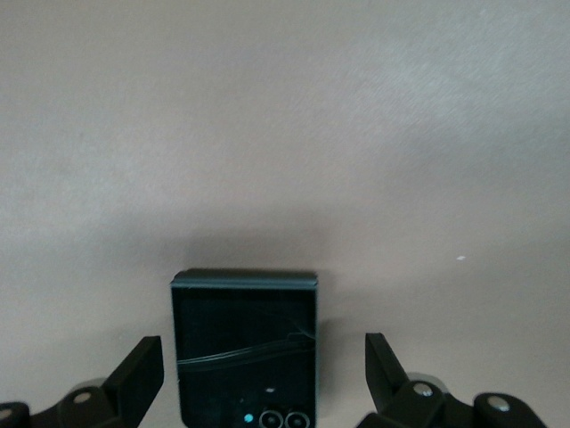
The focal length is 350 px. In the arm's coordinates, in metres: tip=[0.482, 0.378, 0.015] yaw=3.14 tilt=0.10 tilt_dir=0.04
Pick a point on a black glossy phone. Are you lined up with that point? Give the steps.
Black glossy phone: pixel (244, 344)
Going straight down, the gripper lands at: (264, 340)
Offset right in the image ≈ -0.010 m
Offset up in the image ≈ -0.002 m
Image right, in the arm's axes = (cos(yaw), sin(yaw)) = (cos(3.14), sin(3.14)) = (-1.000, 0.002)
Image up, in the arm's axes = (-sin(yaw), cos(yaw)) = (-0.002, -1.000)
Move = offset right · image right + offset up · image up = -0.010 · (-1.000, 0.002) + (-0.002) · (-0.002, -1.000) = (0.010, 0.002) m
Target = tip + move = (0.482, 0.378) + (0.010, 0.002) = (0.492, 0.380) m
Length of the move = √(0.010² + 0.002²) = 0.010 m
Lined up (within 0.02 m)? 0.010 < 0.02, so yes
